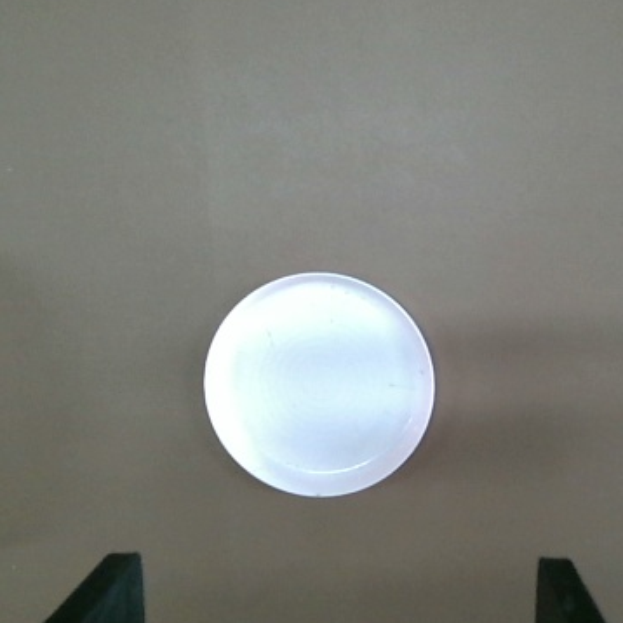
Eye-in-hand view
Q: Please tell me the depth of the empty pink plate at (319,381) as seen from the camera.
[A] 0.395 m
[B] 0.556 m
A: [B]
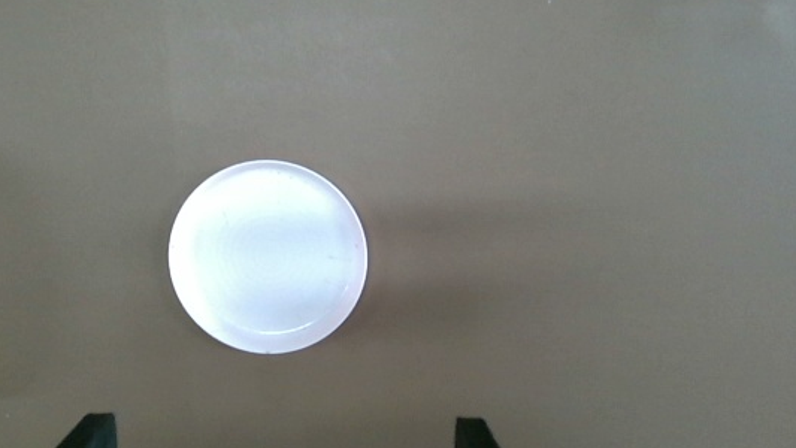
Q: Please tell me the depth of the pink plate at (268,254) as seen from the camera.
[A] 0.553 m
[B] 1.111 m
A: [A]
